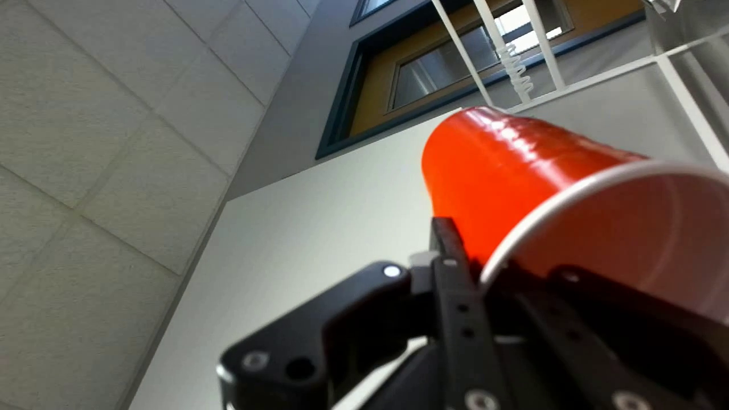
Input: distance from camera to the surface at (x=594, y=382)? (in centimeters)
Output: Looks like 7 centimeters.
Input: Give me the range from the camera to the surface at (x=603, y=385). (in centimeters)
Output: It's roughly 7 centimeters from the lens.
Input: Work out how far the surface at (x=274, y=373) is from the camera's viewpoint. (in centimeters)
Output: Somewhere near 8 centimeters.
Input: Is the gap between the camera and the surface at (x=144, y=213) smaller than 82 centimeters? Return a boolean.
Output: False
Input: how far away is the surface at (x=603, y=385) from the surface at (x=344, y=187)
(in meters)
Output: About 1.02 meters, straight-line.
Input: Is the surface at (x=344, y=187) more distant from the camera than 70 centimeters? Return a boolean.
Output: True
